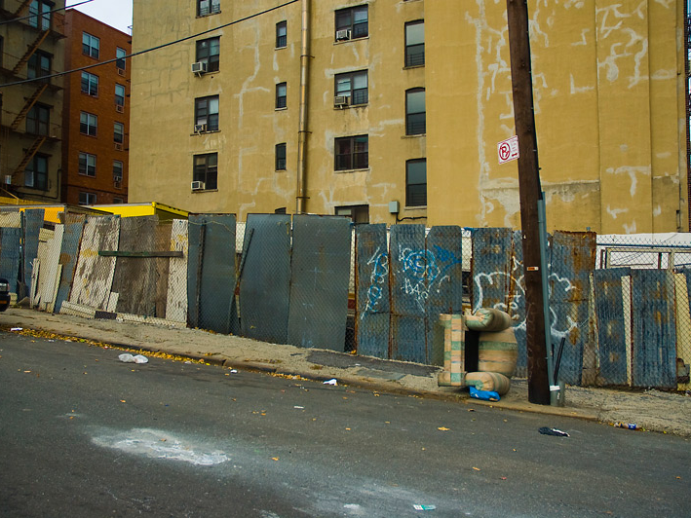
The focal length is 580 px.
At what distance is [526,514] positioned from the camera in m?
4.05

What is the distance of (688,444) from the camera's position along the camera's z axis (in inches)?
255

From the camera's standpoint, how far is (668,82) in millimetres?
19878

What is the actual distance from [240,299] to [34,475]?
7.78m

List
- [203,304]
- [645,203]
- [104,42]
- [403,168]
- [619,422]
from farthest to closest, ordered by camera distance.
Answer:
[104,42], [403,168], [645,203], [203,304], [619,422]

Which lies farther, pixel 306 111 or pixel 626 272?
pixel 306 111

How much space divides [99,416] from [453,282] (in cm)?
629

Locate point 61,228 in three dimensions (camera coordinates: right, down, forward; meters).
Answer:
(-7.42, -0.80, 15.12)

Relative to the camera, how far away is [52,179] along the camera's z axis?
36239 millimetres

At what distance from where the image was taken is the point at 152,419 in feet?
19.0

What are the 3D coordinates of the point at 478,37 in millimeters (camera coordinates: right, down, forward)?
(5063, -8476, 22325)

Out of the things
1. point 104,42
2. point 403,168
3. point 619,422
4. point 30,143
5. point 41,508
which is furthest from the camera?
point 104,42

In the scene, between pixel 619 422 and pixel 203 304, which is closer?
pixel 619 422

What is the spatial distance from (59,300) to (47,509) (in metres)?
12.5

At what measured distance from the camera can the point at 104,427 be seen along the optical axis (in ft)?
17.6

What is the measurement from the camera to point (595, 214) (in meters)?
20.7

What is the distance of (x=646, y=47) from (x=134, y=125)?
23.9 metres

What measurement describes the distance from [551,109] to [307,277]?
554 inches

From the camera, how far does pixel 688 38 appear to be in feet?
76.4

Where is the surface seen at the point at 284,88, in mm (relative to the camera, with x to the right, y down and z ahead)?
(-2828, -7865, 26728)

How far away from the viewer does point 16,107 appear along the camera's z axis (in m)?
34.3

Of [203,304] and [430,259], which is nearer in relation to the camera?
[430,259]

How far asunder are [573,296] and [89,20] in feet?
135
